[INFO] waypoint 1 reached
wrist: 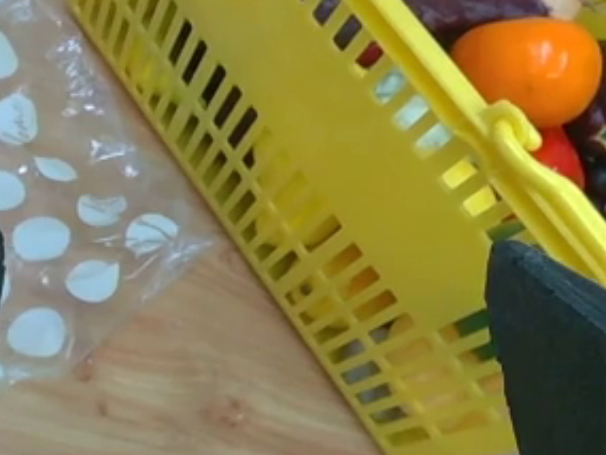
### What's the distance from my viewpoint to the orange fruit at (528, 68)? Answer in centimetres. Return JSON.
{"result_cm": 44.9}

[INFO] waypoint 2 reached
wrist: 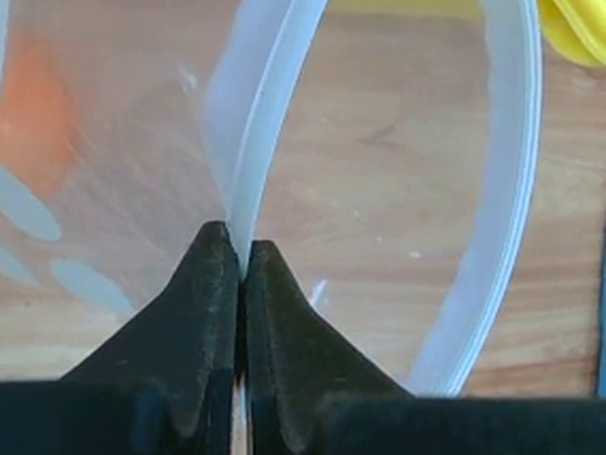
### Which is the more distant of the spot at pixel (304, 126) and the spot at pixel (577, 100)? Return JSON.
{"result": "spot at pixel (577, 100)"}

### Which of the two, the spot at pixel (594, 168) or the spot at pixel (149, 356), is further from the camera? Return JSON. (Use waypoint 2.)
{"result": "spot at pixel (594, 168)"}

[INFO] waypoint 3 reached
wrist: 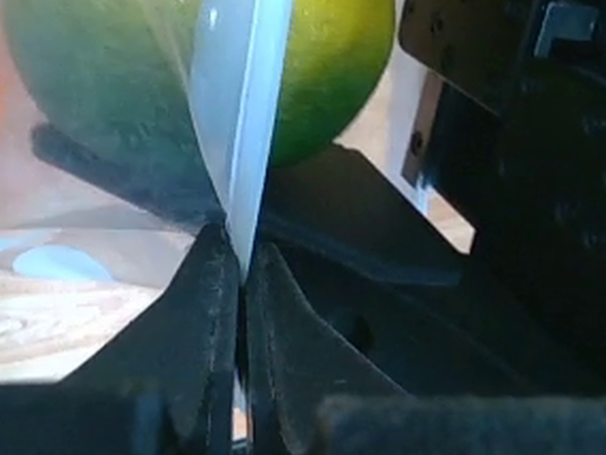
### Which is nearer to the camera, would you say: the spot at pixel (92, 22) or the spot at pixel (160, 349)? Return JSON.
{"result": "spot at pixel (160, 349)"}

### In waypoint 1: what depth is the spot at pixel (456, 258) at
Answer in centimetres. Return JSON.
{"result_cm": 38.8}

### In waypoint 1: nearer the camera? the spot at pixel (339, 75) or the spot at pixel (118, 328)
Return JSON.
{"result": "spot at pixel (339, 75)"}

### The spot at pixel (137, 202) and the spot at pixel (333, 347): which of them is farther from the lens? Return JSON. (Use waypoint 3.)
{"result": "spot at pixel (137, 202)"}

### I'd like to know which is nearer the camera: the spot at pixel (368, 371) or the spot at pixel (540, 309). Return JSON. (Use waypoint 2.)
{"result": "spot at pixel (368, 371)"}

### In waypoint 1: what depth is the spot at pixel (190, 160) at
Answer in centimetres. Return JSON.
{"result_cm": 52.1}

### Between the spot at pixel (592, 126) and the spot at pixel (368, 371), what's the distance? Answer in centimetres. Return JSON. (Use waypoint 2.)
{"result_cm": 48.0}

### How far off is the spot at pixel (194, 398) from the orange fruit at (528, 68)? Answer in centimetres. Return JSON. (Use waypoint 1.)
{"result_cm": 25.9}

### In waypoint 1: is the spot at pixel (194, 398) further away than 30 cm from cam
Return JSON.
{"result": true}

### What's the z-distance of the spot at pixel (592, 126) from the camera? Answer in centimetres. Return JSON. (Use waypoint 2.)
{"result_cm": 53.0}

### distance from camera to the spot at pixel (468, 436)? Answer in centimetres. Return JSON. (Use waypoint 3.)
{"result_cm": 3.5}

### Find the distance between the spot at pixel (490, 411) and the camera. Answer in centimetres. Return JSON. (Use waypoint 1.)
{"result_cm": 42.5}

